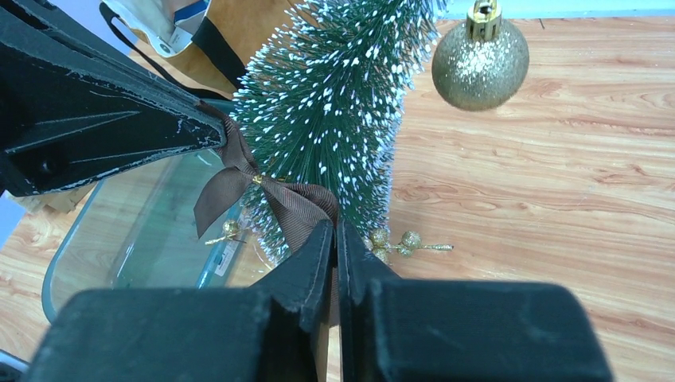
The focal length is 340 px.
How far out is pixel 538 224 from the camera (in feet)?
1.356

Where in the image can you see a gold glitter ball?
(480, 64)

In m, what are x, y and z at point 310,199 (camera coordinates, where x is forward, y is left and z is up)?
(0.148, 0.010, -0.004)

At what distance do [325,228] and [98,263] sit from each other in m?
0.575

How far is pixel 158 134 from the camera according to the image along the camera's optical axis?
0.150 m

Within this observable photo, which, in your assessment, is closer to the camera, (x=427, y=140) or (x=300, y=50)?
(x=300, y=50)

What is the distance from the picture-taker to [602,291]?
36.7 cm

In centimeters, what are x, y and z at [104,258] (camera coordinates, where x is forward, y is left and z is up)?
(55.2, 37.4, -11.3)

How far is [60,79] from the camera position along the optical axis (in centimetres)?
12.2

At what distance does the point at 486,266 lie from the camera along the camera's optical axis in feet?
1.336

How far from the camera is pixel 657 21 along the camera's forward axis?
493 mm

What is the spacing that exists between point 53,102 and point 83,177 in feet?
0.118

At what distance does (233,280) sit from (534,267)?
385 mm

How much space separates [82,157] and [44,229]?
2.063ft

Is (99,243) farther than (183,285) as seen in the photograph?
Yes

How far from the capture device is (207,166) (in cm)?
58.3

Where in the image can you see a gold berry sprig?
(406,241)

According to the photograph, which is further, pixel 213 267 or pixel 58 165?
pixel 213 267

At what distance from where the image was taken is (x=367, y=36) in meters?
0.134
